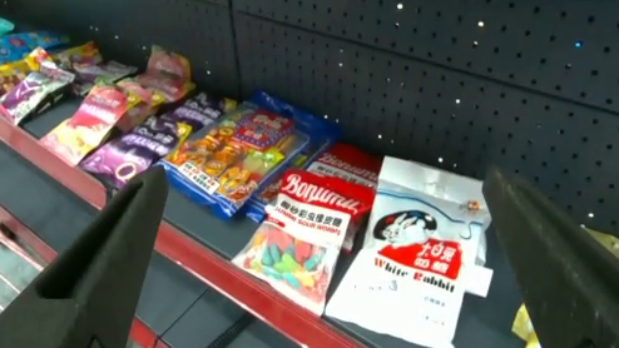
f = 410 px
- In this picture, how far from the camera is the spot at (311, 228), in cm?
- 50cm
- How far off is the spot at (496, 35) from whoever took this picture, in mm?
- 482mm
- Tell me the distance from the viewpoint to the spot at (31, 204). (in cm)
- 110cm
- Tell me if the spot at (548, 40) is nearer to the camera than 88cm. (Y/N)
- Y
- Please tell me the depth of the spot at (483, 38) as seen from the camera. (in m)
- 0.49m
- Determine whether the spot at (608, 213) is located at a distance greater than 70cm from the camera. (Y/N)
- N
